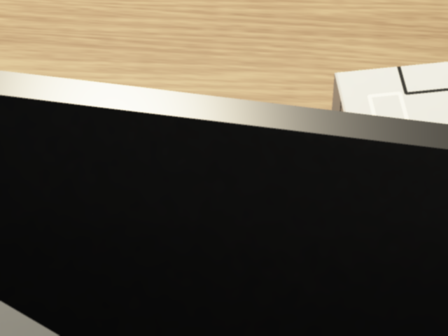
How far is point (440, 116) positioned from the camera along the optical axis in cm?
53.3

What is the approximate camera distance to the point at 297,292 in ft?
1.347

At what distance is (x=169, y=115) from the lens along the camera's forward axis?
0.356 m

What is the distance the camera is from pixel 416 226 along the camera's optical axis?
375mm

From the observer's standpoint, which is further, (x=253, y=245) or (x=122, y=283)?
(x=122, y=283)

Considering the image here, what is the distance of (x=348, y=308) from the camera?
1.354 ft

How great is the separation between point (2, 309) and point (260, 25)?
0.296m

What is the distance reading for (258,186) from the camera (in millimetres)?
373

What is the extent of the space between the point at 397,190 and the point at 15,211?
0.116 meters

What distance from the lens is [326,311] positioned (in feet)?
1.366

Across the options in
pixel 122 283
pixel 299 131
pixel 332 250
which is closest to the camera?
pixel 299 131

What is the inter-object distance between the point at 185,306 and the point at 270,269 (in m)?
0.038

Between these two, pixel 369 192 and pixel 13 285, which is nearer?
pixel 369 192

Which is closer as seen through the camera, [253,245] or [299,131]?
[299,131]

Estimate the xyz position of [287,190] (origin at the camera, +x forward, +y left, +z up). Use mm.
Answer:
(372, -18, -6)

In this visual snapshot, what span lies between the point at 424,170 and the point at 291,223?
0.153ft

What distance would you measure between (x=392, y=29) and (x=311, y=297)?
230mm

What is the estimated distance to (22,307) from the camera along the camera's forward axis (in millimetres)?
446

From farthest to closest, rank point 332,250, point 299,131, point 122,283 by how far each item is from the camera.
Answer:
point 122,283
point 332,250
point 299,131

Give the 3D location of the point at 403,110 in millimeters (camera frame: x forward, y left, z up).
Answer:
(535, -72, 23)

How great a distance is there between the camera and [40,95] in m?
0.361

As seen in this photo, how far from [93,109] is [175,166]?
2.9 cm

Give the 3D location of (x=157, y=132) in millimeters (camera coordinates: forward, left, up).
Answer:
(362, 18, 10)
